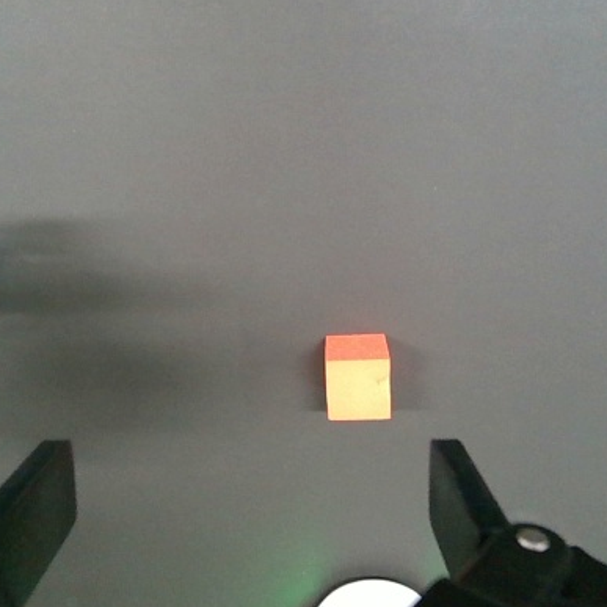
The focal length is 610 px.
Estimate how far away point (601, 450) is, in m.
0.63
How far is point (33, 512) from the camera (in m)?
0.13
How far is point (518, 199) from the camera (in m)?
0.58
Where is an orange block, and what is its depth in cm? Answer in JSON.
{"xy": [358, 377], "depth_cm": 56.8}
